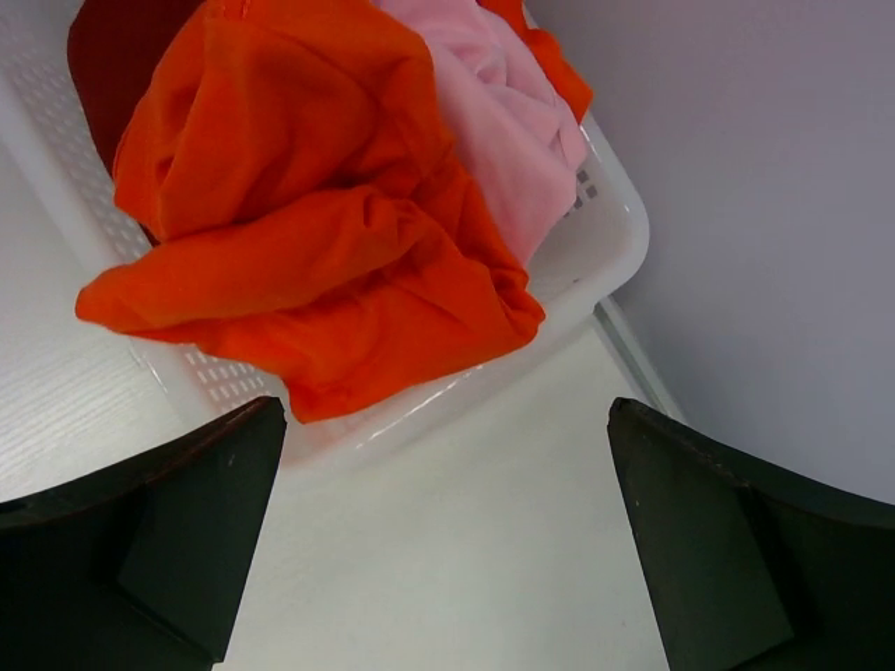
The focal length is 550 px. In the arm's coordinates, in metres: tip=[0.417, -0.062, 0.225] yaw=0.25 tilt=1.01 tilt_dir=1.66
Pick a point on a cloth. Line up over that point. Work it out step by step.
Cloth: pixel (330, 255)
Going straight down, the gripper lands at: (387, 410)
Gap right in the picture ≈ -0.029 m
Gap up in the picture ≈ 0.056 m
Picture right, in the arm's axes = (cos(yaw), sin(yaw)) = (cos(0.25), sin(0.25)) = (0.969, 0.247)
Picture up, in the arm's axes = (-sin(yaw), cos(yaw)) = (-0.247, 0.969)
Move = gap right × picture right + gap up × picture up = -0.029 × (0.969, 0.247) + 0.056 × (-0.247, 0.969) = (-0.042, 0.047) m
Goal = tip + move = (0.417, -0.062) + (-0.042, 0.047) = (0.375, -0.015) m
Distance to move = √((-0.042)² + 0.047²) = 0.063 m
Lined up before moving (within 0.02 m)? 0.063 ≥ 0.02, so no
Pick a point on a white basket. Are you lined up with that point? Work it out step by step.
White basket: pixel (595, 250)
Going straight down, the gripper lands at: (387, 410)
Gap right in the picture ≈ 0.120 m
Gap up in the picture ≈ 0.089 m
Picture right, in the arm's axes = (cos(yaw), sin(yaw)) = (cos(0.25), sin(0.25)) = (0.969, 0.247)
Picture up, in the arm's axes = (-sin(yaw), cos(yaw)) = (-0.247, 0.969)
Move = gap right × picture right + gap up × picture up = 0.120 × (0.969, 0.247) + 0.089 × (-0.247, 0.969) = (0.094, 0.116) m
Goal = tip + move = (0.417, -0.062) + (0.094, 0.116) = (0.511, 0.054) m
Distance to move = √(0.094² + 0.116²) = 0.149 m
Lined up (within 0.02 m)? 0.149 ≥ 0.02, so no
